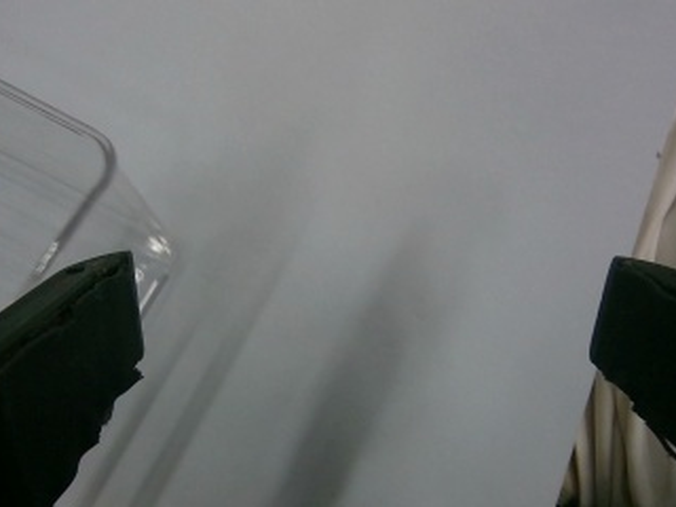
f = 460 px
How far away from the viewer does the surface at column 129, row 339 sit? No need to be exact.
3 in.

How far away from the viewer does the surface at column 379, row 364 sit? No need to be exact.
7 in.

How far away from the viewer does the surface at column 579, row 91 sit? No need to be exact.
9 in.

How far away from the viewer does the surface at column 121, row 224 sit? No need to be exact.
7 in.

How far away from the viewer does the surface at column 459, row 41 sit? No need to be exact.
9 in.

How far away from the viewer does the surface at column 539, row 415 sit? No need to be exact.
7 in.

